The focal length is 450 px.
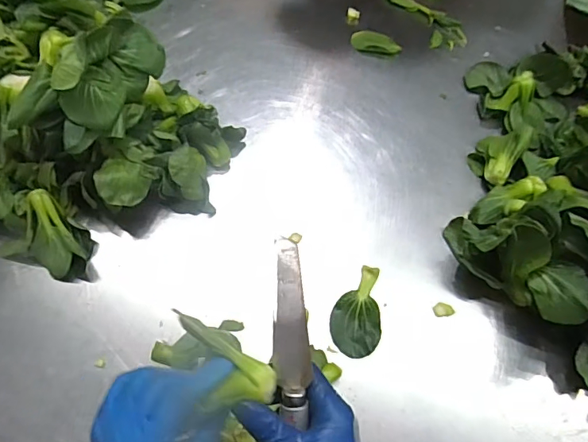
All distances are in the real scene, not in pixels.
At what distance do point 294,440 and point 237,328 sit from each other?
0.697 ft

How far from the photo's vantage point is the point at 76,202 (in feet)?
1.741

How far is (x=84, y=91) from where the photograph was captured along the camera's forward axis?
446 millimetres

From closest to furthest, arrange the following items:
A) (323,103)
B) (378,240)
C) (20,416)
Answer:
(20,416) < (378,240) < (323,103)

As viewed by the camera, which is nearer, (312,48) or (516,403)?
(516,403)

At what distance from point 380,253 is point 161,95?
326 mm

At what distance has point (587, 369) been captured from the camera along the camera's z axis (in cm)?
46.6

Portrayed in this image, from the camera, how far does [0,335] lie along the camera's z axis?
1.548 feet

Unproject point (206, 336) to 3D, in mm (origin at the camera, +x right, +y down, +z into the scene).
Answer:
(-60, 79, 309)

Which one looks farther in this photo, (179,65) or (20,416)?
(179,65)

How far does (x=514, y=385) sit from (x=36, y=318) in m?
0.516

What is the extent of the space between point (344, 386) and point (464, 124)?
1.259ft

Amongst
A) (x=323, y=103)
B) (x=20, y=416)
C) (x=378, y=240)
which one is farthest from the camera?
(x=323, y=103)

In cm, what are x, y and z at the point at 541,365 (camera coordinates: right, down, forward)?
(27.3, 15.9, 49.7)

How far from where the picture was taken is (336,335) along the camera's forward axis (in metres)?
0.495

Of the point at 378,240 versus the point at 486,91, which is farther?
the point at 486,91

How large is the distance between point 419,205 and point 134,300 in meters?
0.360

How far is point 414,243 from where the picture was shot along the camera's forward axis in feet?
1.807

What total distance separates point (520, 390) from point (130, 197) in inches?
18.42

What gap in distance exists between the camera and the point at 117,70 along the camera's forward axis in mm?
469

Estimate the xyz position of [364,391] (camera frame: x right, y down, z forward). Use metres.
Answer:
(0.074, 0.178, 0.472)

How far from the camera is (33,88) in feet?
1.405

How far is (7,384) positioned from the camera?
1.485 feet
